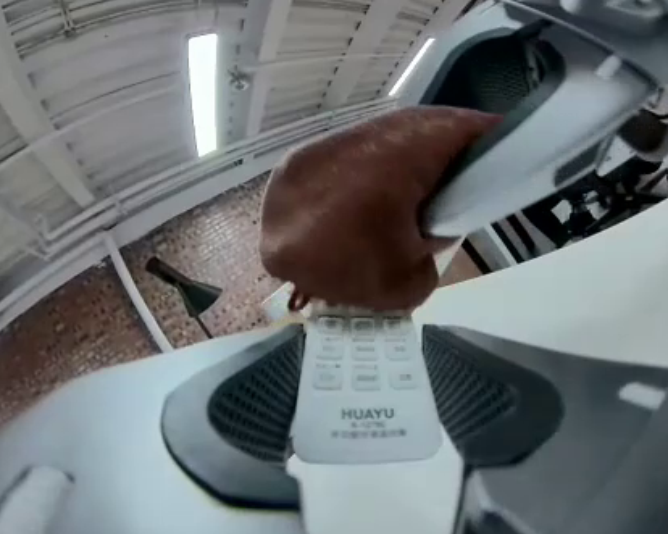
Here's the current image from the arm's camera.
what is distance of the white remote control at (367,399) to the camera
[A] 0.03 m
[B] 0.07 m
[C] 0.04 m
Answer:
[B] 0.07 m
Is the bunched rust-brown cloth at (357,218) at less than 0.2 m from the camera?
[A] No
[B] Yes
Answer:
[B] Yes
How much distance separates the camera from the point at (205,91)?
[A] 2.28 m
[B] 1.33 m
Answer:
[B] 1.33 m
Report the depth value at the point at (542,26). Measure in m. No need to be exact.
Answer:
0.05 m
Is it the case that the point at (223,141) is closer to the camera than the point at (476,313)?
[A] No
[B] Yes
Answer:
[A] No
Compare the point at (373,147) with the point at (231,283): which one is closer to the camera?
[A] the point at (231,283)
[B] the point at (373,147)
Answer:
[B] the point at (373,147)
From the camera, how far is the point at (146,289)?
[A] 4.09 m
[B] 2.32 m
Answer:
[B] 2.32 m
